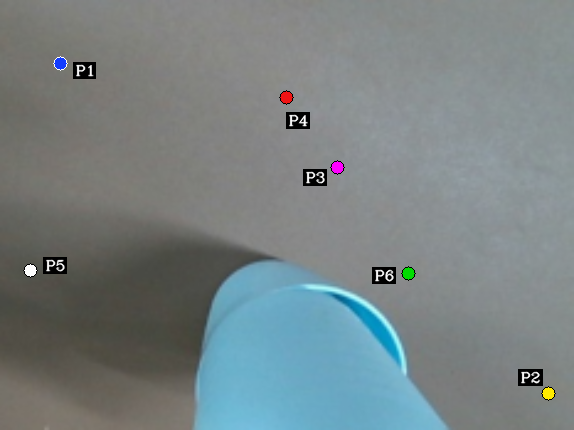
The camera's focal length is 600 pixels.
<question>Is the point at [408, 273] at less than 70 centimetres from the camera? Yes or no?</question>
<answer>yes</answer>
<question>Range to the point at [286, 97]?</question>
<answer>27.0 centimetres</answer>
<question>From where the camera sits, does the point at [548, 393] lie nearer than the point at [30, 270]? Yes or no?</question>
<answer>no</answer>
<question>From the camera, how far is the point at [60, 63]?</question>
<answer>25.4 centimetres</answer>
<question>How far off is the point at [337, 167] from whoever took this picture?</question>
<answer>27.8 centimetres</answer>
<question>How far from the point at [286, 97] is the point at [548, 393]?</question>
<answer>20.3 centimetres</answer>
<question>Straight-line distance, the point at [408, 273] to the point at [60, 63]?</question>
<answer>18.4 centimetres</answer>
